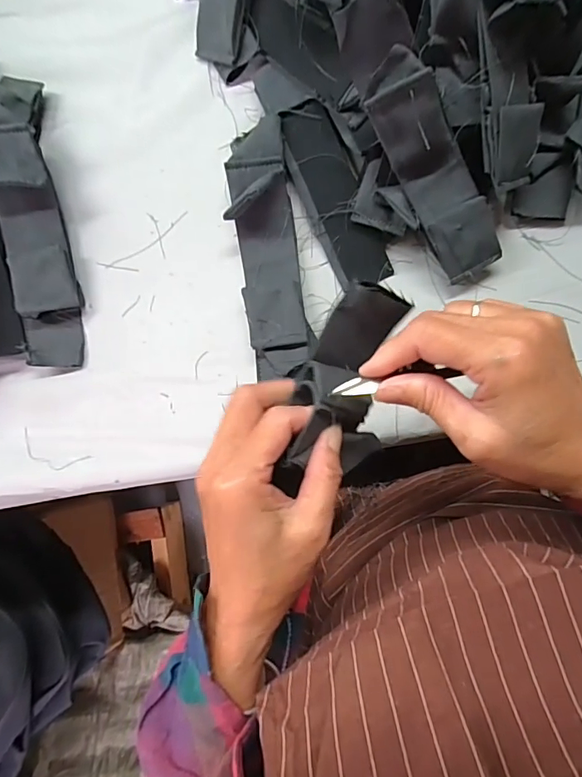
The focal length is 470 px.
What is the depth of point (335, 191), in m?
0.37
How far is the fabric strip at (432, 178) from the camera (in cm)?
33.1
